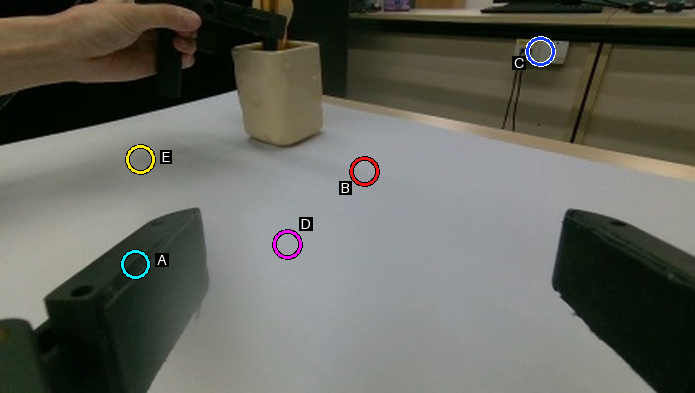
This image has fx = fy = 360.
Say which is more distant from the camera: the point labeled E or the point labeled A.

The point labeled E is the more distant one.

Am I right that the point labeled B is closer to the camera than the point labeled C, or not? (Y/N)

Y.

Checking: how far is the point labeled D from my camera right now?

The point labeled D sits about 0.263 m away.

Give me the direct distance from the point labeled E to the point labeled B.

0.261 m or so.

